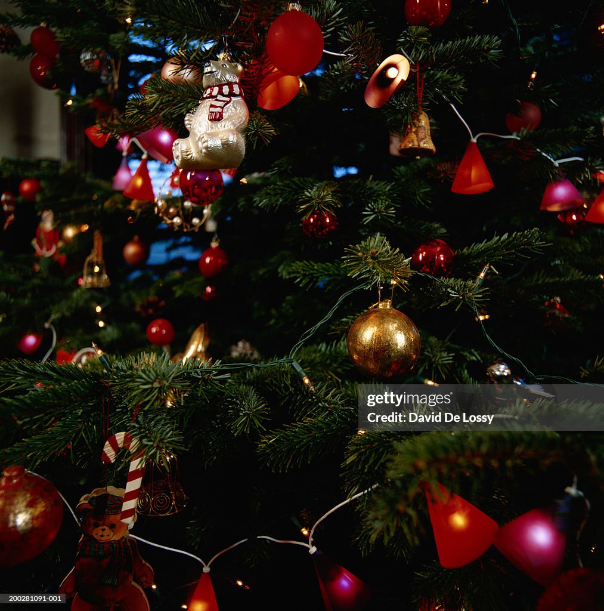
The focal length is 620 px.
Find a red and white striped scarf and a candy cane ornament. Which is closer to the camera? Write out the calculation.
Red and white striped scarf: pixel (221, 98), depth ≈ 60.2 cm
Candy cane ornament: pixel (132, 471), depth ≈ 52.6 cm
Comparison: 52.6 < 60.2
Closer: candy cane ornament
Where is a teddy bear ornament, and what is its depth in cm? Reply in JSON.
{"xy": [215, 120], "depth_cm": 60.0}
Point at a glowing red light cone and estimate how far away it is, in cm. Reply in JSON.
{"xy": [458, 528], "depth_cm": 47.8}
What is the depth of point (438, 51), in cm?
67.4
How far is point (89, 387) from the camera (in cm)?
51.1
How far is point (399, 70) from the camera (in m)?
0.631
